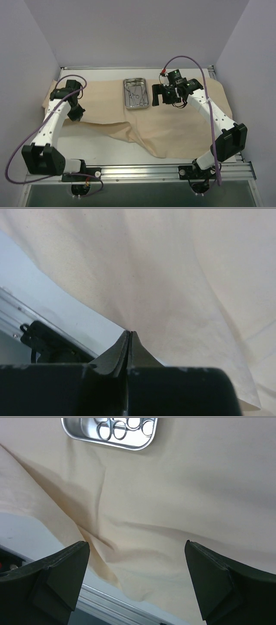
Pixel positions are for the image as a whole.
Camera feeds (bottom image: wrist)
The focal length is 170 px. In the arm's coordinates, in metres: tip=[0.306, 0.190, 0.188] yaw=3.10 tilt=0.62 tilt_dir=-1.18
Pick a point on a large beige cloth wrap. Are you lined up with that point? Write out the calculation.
Large beige cloth wrap: at (185, 487)
Going straight down, the gripper lands at: (162, 502)
Gap right in the picture ≈ 0.039 m
Gap up in the picture ≈ 0.029 m
Picture right, in the arm's axes = (cos(yaw), sin(yaw)) = (cos(3.10), sin(3.10)) = (-0.999, 0.042)
Picture up, in the arm's axes = (-sin(yaw), cos(yaw)) = (-0.042, -0.999)
Move = gap right * picture right + gap up * picture up = 0.039 * (-0.999, 0.042) + 0.029 * (-0.042, -0.999) = (-0.040, -0.027) m
New position = tip + move = (0.306, 0.190) + (-0.040, -0.027) = (0.266, 0.163) m
Distance to move = sqrt((-0.040)^2 + (-0.027)^2) = 0.048 m
Lined up (within 0.02 m)? 0.048 >= 0.02, so no
